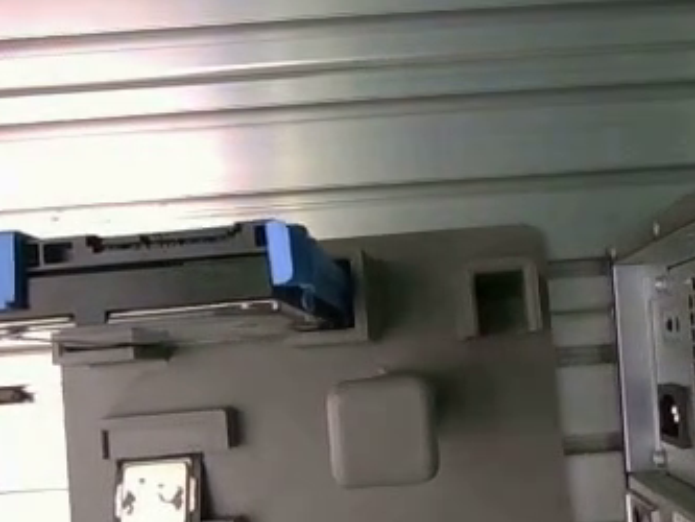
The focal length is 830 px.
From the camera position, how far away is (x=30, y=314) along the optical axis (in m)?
0.228

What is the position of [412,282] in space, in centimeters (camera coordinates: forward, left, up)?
(36.3, -2.9, -1.0)

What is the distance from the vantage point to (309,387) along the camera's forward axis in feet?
1.191

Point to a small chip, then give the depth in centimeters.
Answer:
(157, 500), 35.7 centimeters

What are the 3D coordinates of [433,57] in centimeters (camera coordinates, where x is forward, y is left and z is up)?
(38.1, -4.0, 9.3)

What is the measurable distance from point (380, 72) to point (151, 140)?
4.29 inches

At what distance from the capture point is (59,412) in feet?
1.254

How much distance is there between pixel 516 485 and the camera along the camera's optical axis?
13.79 inches

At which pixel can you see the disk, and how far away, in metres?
(99, 276), 0.226 metres

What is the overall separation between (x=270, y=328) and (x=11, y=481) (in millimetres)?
156

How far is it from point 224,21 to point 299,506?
22.1 centimetres

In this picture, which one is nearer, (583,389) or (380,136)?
(583,389)

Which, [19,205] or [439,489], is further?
[19,205]

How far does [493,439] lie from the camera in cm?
35.3

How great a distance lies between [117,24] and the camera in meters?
0.399

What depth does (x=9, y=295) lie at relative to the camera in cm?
22.4

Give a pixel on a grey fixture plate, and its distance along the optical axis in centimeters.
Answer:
[410,481], 22.2 centimeters

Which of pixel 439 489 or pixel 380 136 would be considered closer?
pixel 439 489

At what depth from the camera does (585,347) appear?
14.14 inches

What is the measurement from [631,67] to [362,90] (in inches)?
4.87
